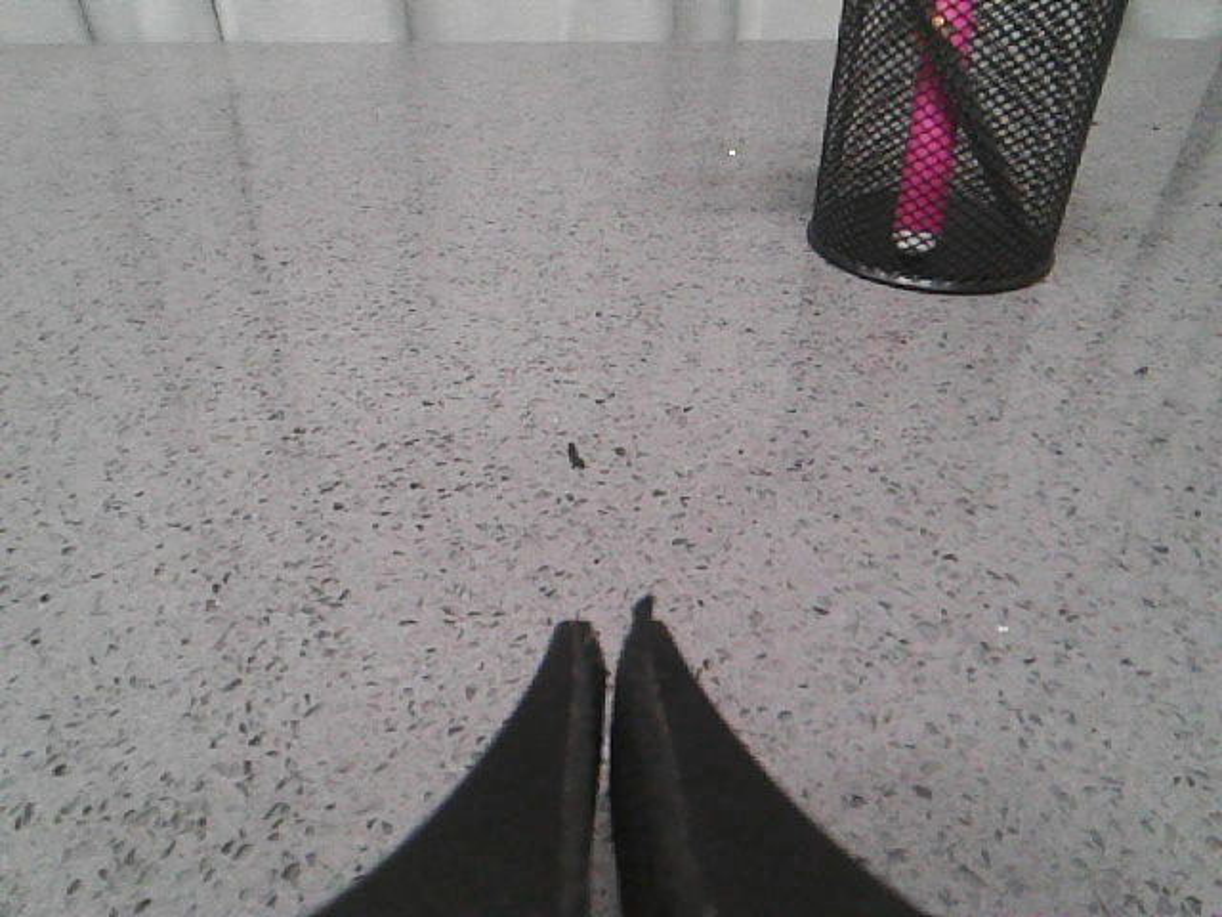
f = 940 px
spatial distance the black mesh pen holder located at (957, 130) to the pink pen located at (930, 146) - 8 mm.
